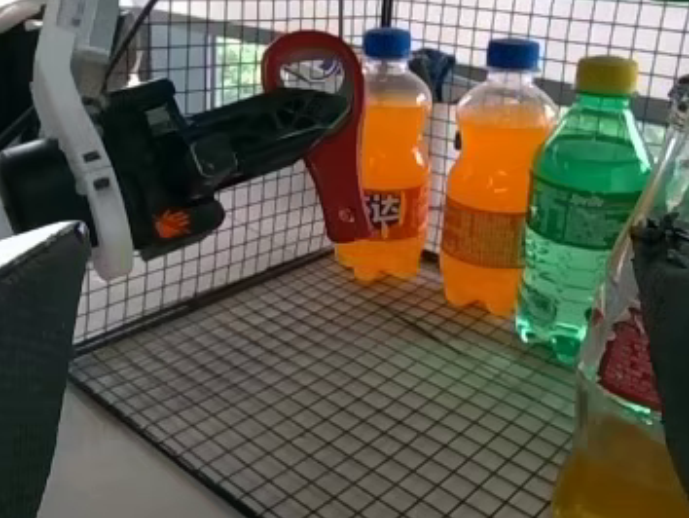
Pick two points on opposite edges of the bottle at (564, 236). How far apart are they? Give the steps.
Actual size ≈ 15.7 cm
Opposite edges: (524, 339), (634, 62)
Size in pixels = √((634 - 524)² + (339 - 62)²) = 298 px
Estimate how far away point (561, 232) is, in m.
0.382
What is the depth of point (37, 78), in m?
0.259
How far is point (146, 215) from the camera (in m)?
0.280
